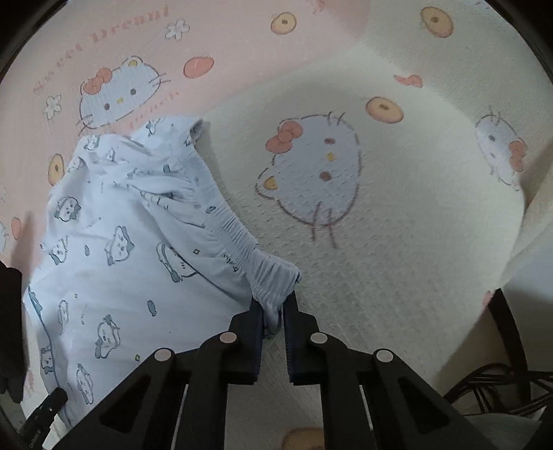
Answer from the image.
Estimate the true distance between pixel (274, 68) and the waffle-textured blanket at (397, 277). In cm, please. 35.1
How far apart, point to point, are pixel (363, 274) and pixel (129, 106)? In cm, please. 44.0
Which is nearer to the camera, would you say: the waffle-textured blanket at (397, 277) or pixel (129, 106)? waffle-textured blanket at (397, 277)
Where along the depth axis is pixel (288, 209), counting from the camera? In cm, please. 17.4
